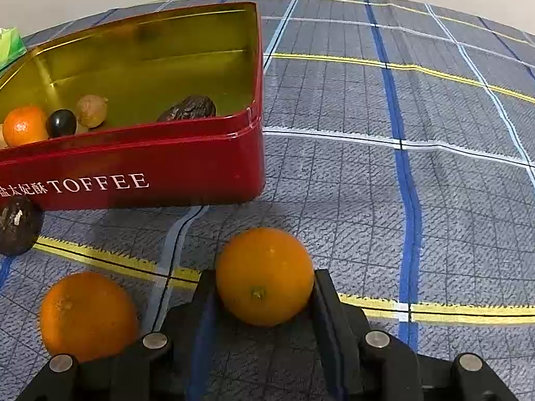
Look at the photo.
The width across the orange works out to 32 mm.
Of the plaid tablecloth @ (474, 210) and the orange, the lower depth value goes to the orange.
